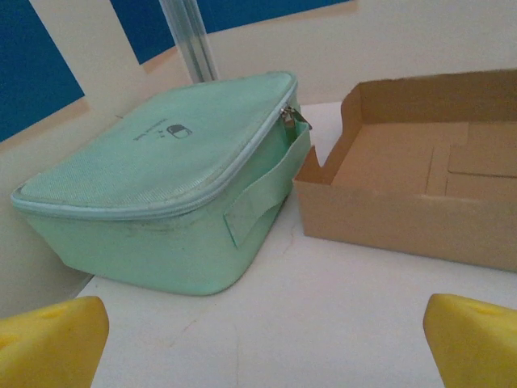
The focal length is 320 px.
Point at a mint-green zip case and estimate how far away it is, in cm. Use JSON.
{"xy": [167, 205], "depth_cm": 20.5}
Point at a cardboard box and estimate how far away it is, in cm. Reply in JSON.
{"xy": [417, 178], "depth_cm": 29.6}
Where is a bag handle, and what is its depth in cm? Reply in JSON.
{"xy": [268, 191], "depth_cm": 26.2}
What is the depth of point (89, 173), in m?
0.281
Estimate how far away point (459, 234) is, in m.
0.200
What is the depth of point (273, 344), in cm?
20.4
